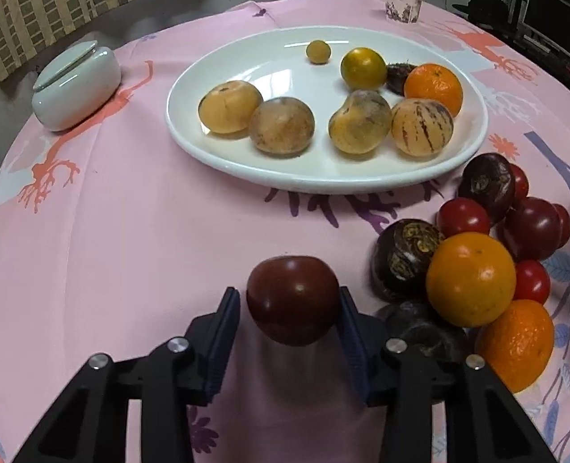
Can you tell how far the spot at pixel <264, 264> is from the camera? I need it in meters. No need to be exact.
0.11 meters.

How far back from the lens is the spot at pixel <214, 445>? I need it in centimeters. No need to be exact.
9 centimeters.

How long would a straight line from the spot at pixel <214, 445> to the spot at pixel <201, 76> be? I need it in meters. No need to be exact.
0.28 meters.

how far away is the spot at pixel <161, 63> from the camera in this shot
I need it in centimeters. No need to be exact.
29 centimeters.

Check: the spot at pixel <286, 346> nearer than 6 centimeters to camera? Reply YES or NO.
NO.

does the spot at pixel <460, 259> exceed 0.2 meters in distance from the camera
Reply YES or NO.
NO.

